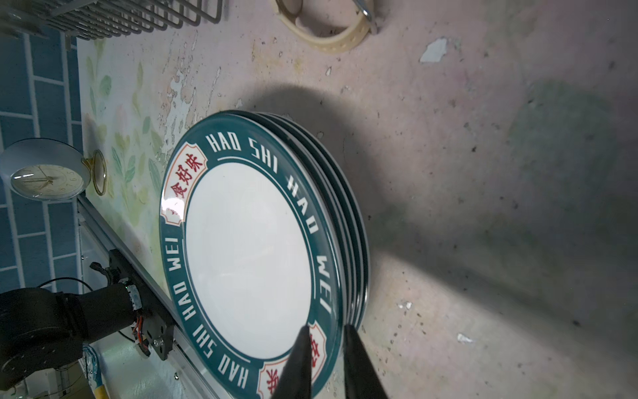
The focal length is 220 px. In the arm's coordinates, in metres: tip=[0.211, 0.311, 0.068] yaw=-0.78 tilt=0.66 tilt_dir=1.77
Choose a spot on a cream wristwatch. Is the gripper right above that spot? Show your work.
Cream wristwatch: at (340, 43)
Spot straight below the gripper: (342, 314)
Offset right in the picture ≈ -0.016 m
Offset up in the picture ≈ 0.129 m
Picture right, in the arm's axes = (cos(yaw), sin(yaw)) = (cos(-0.78), sin(-0.78)) = (0.711, -0.703)
Picture up, in the arm's axes = (-sin(yaw), cos(yaw)) = (0.703, 0.711)
Move = offset right × picture right + offset up × picture up = -0.016 × (0.711, -0.703) + 0.129 × (0.703, 0.711) = (0.079, 0.103) m
New position = tip + move = (0.211, 0.311) + (0.079, 0.103) = (0.290, 0.414) m
Distance to move = √(0.079² + 0.103²) = 0.130 m
Lined up (within 0.02 m)? 0.130 ≥ 0.02, so no
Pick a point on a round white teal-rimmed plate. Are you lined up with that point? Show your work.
Round white teal-rimmed plate: at (251, 252)
Spot straight below the gripper: (342, 314)
Offset right in the picture ≈ -0.086 m
Offset up in the picture ≈ 0.009 m
Picture right, in the arm's axes = (cos(yaw), sin(yaw)) = (cos(-0.78), sin(-0.78)) = (0.711, -0.703)
Picture up, in the arm's axes = (-sin(yaw), cos(yaw)) = (0.703, 0.711)
Move = offset right × picture right + offset up × picture up = -0.086 × (0.711, -0.703) + 0.009 × (0.703, 0.711) = (-0.055, 0.067) m
New position = tip + move = (0.211, 0.311) + (-0.055, 0.067) = (0.156, 0.378) m
Distance to move = √((-0.055)² + 0.067²) = 0.087 m
Lined up (within 0.02 m)? 0.087 ≥ 0.02, so no
